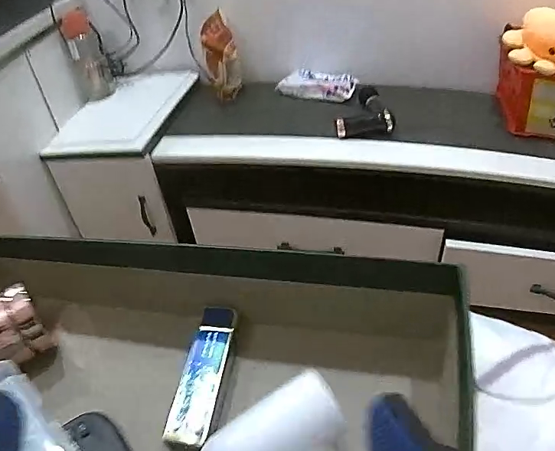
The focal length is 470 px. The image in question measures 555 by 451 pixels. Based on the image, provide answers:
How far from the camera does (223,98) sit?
46.64 inches

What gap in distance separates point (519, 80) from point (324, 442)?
0.968 m

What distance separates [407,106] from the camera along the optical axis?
42.19 inches

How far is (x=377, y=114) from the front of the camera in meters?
0.978

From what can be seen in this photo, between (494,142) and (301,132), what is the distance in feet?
1.397

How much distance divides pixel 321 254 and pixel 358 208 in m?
0.806

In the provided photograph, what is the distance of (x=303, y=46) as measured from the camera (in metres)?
1.162

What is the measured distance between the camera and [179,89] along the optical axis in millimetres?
1194

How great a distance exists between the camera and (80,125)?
44.10 inches

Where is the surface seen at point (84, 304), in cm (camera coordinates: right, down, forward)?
(-11.6, 4.7, 26.7)

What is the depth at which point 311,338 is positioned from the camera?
9.48 inches

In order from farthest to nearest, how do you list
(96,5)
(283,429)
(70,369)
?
(96,5) → (70,369) → (283,429)

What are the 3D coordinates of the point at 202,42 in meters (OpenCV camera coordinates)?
(-0.168, -0.451, 1.089)

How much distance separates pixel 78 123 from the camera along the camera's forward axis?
113.6 cm

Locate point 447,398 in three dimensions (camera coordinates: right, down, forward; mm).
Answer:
(78, 73, 189)

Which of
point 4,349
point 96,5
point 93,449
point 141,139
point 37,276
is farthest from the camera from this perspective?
point 96,5

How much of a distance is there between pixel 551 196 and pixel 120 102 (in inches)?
41.72

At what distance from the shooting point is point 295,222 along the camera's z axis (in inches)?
40.74

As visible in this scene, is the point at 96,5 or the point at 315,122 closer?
the point at 315,122

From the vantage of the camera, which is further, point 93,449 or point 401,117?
point 401,117

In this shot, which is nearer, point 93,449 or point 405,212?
point 93,449

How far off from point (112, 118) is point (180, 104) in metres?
0.181

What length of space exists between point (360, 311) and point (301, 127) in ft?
2.761
